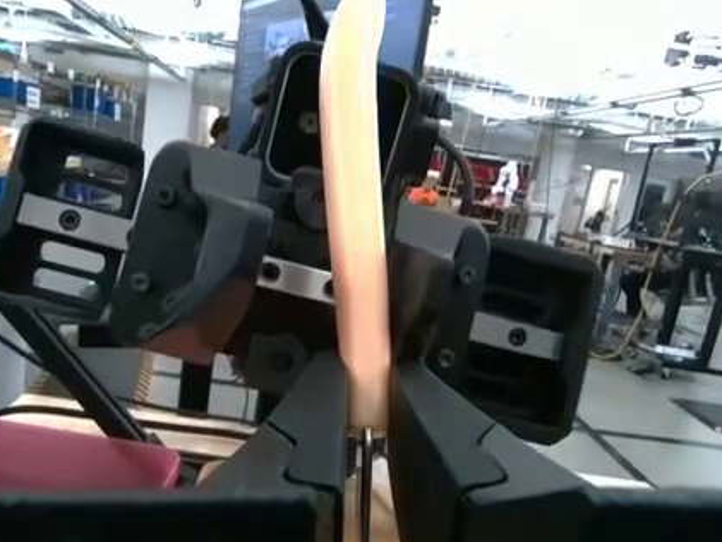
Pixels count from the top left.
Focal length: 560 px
Weighing the spot at pixel 258,163 against the spot at pixel 535,71 for camera distance, the nearer is the spot at pixel 258,163.
Of the spot at pixel 700,98 and the spot at pixel 343,285, the one nearer the lens is the spot at pixel 343,285.
The real-world distance between the spot at pixel 631,335 and the spot at pixel 462,2 is approximately 3.17 m.
Relative to the camera, the spot at pixel 577,439 sits at a depth of 3.05 m.
The direct distance between the spot at pixel 577,439 and the spot at pixel 258,163 works out to 3.26 m.
The picture puts the spot at pixel 462,2 at a depth of 5.03 m.
